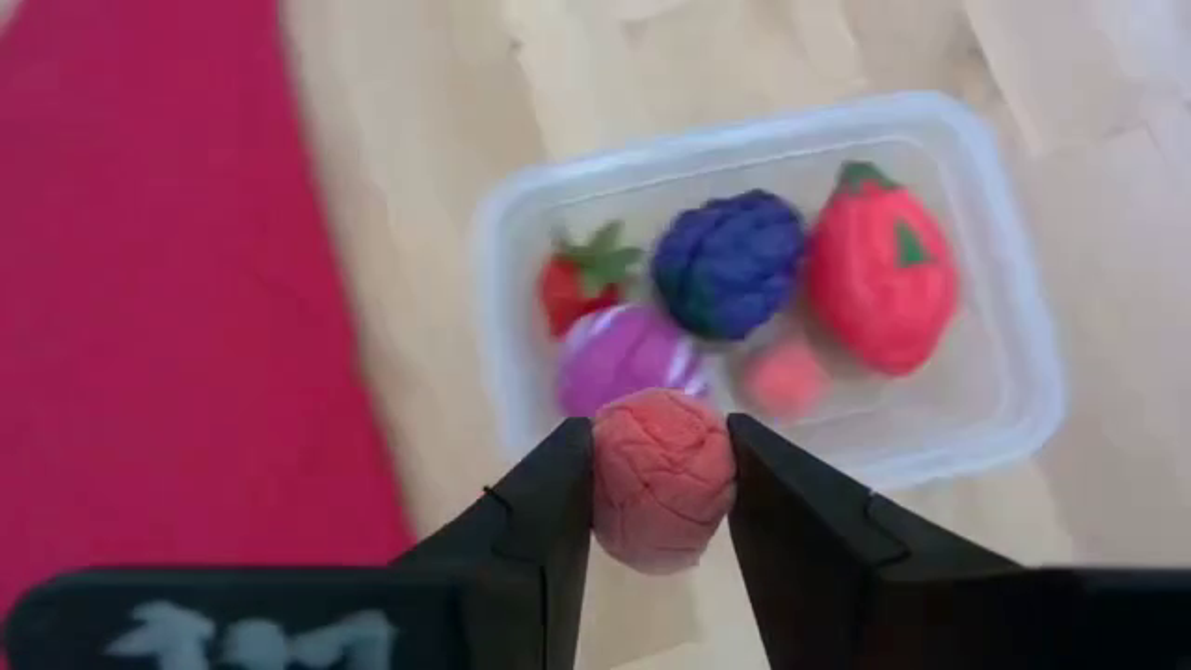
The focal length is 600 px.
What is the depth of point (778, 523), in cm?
7.8
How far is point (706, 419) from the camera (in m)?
0.099
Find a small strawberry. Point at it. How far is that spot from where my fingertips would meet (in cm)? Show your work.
Where the fingertips would meet: at (656, 441), depth ≈ 10.9 cm
Small strawberry: at (585, 276), depth ≈ 21.1 cm
Forward = object depth - fingertip depth = 21.1 - 10.9 = 10.2 cm
Right of the fingertips ≈ -1.5 cm
Down from the fingertips ≈ -4.0 cm
Total distance = √(forward² + right² + down²) = √(10.2² + (-1.5)² + (-4.0)²) = 11.1 cm
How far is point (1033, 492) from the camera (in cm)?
22.5
